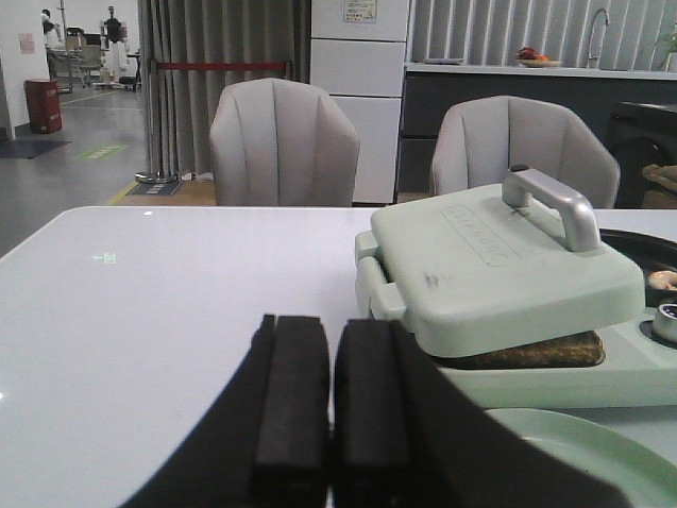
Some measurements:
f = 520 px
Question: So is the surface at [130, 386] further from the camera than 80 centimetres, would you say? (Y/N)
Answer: N

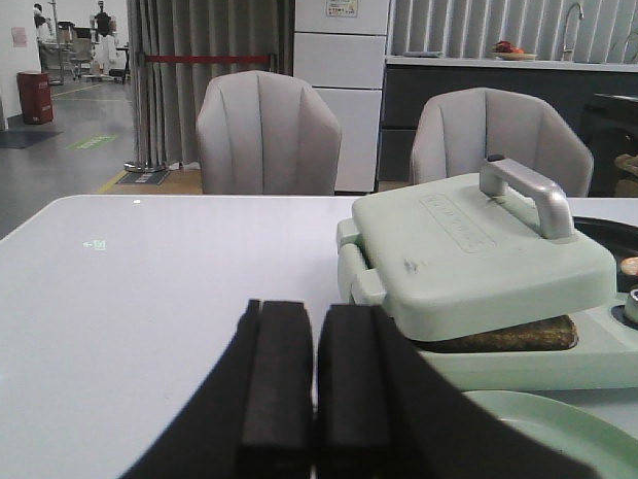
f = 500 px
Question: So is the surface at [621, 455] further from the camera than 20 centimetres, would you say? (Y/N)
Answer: Y

